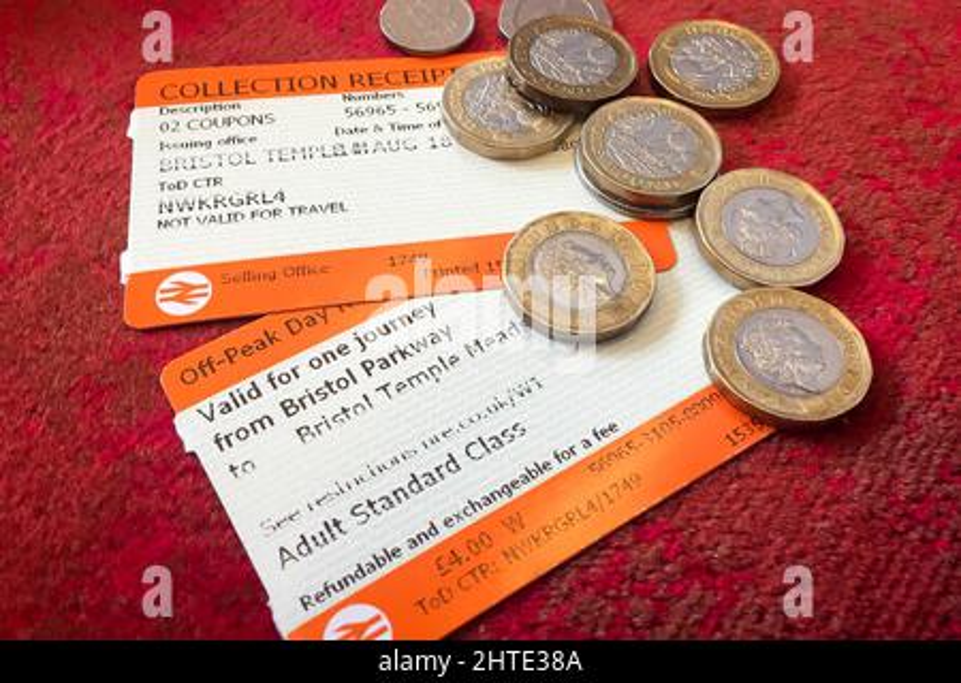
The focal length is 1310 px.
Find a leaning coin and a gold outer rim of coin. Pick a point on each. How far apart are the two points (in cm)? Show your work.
Leaning coin: at (786, 357), depth ≈ 18.3 cm
Gold outer rim of coin: at (767, 395), depth ≈ 18.0 cm
Gap across the image ≈ 0.6 cm
Depth gap = 18.3 − 18.0 = 0.3 cm
Straight-line distance = √(gap across the image² + depth gap²) = √(0.6² + 0.3²) = 0.7 cm
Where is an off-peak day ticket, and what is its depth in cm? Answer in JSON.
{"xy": [445, 447], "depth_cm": 17.6}
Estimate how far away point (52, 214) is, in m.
0.194
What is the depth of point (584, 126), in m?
0.203
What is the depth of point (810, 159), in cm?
21.0
